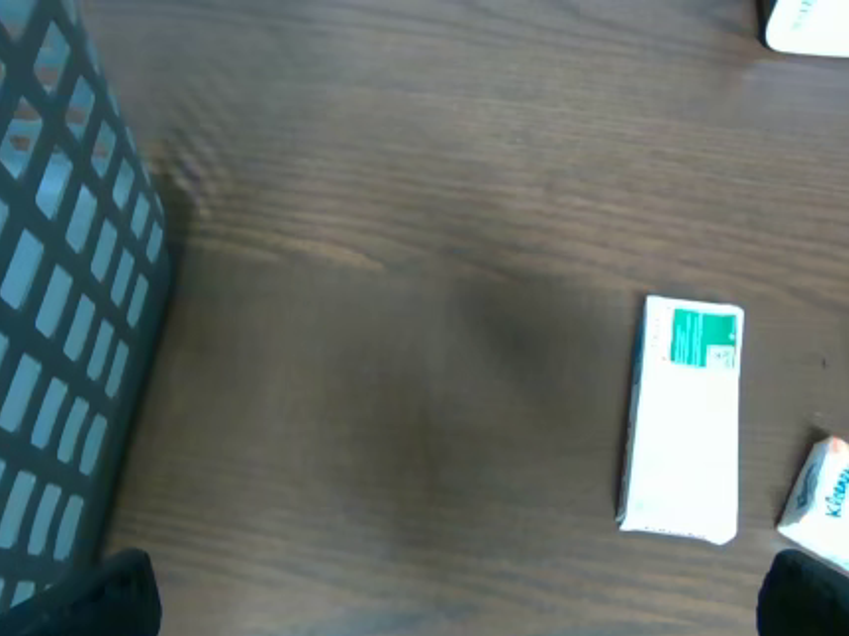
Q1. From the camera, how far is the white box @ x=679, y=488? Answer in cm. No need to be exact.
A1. 30

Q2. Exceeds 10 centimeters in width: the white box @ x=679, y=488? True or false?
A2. False.

